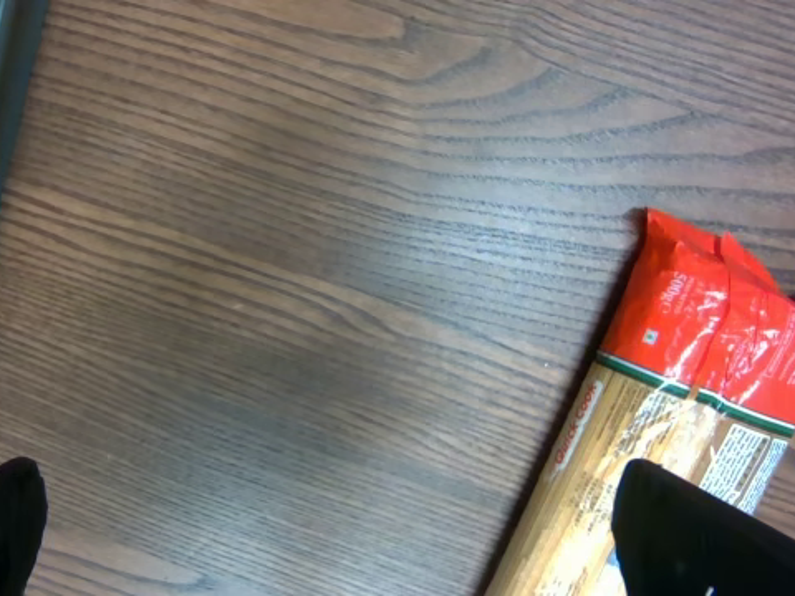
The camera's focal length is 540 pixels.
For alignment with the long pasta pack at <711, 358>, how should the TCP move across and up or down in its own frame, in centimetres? 15.9 cm right / 4.5 cm down.
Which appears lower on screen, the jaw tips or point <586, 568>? Point <586, 568>.
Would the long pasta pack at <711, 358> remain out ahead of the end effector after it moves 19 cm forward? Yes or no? No.
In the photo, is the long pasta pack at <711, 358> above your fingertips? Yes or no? Yes.
